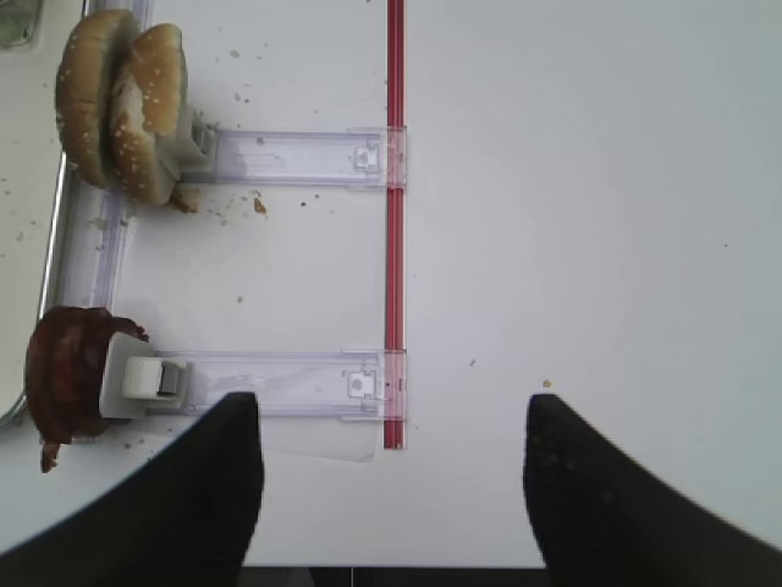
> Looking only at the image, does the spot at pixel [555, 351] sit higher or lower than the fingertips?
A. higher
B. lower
A
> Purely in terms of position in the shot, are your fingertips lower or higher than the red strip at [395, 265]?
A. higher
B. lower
B
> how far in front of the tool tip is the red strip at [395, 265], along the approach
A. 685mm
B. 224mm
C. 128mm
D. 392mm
B
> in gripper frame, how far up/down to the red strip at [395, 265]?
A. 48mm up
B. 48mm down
B
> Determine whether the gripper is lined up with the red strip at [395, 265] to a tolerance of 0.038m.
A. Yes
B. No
B
